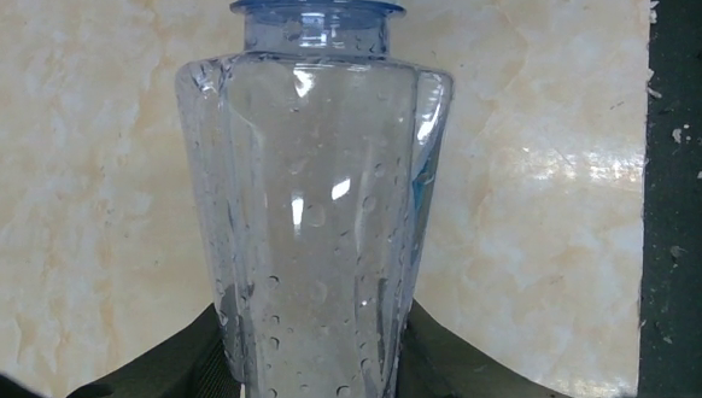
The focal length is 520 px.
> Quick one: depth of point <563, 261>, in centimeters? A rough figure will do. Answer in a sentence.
From where the picture was taken, point <563, 261> is about 22 cm away.
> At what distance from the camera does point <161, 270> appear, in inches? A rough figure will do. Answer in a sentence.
Point <161, 270> lies at roughly 11 in from the camera.
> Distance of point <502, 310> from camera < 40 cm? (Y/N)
Y.
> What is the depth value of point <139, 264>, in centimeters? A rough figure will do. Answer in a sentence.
The estimated depth of point <139, 264> from the camera is 27 cm.
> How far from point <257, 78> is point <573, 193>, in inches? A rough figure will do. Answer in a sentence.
Point <573, 193> and point <257, 78> sit about 7 in from each other.
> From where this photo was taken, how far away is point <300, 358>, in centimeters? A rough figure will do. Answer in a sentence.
In this image, the depth of point <300, 358> is roughly 9 cm.
